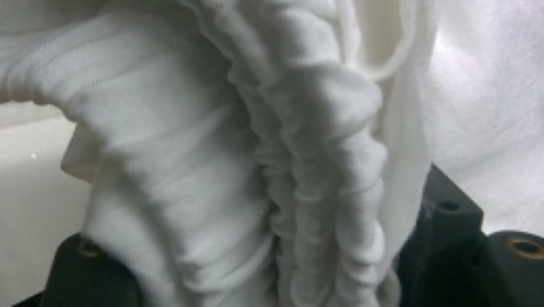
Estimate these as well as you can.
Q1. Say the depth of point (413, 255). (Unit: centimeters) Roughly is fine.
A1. About 8 cm.

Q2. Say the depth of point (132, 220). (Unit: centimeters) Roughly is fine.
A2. About 7 cm.

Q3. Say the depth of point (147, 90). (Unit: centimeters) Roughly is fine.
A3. About 7 cm.

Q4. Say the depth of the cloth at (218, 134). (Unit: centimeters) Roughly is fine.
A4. About 7 cm.

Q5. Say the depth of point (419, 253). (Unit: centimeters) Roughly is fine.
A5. About 7 cm.

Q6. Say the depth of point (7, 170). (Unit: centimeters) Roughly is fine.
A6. About 29 cm.

